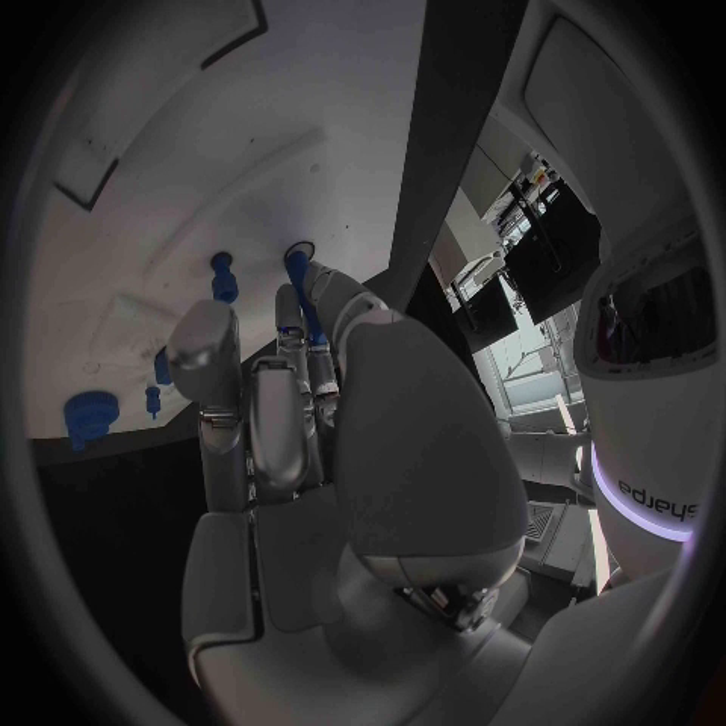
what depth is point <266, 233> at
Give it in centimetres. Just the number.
9.7
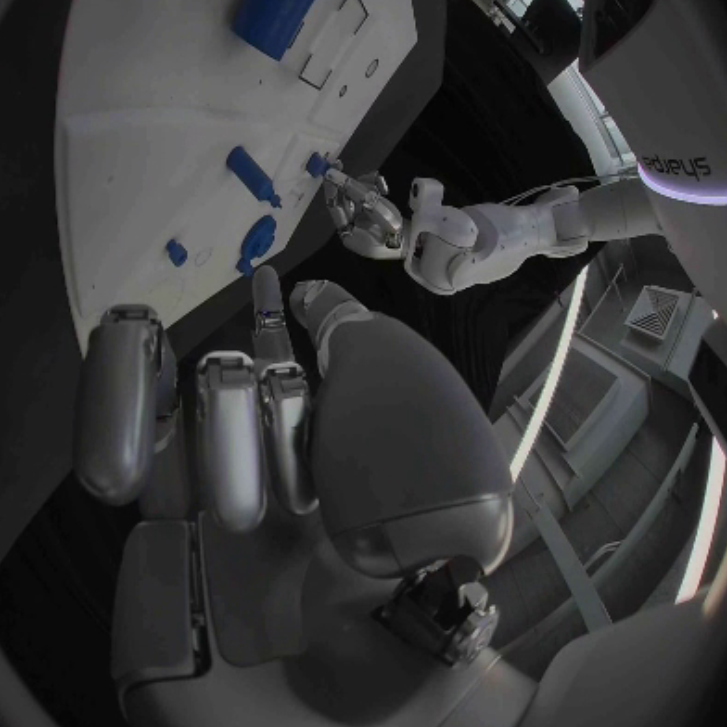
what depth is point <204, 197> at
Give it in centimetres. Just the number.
14.1
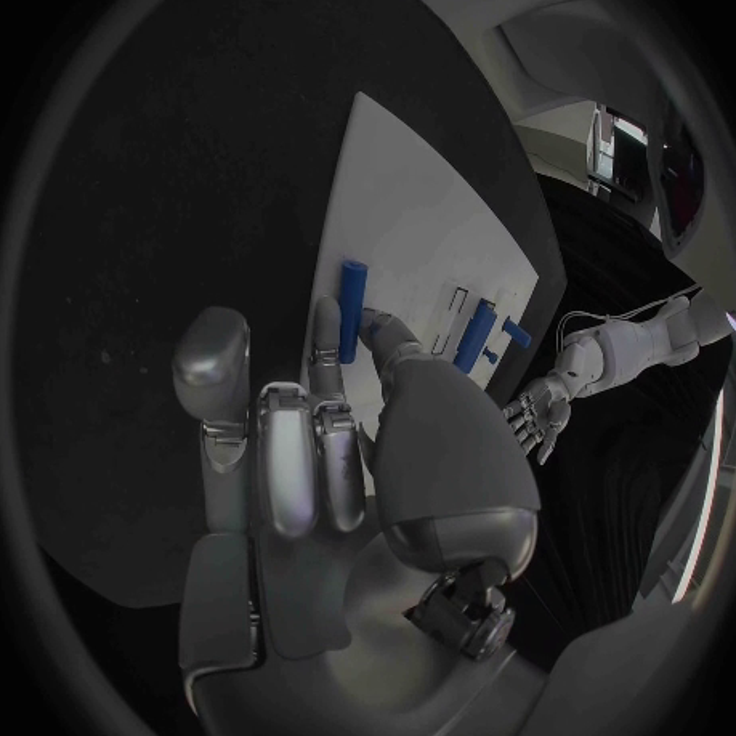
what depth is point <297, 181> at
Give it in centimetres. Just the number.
8.4
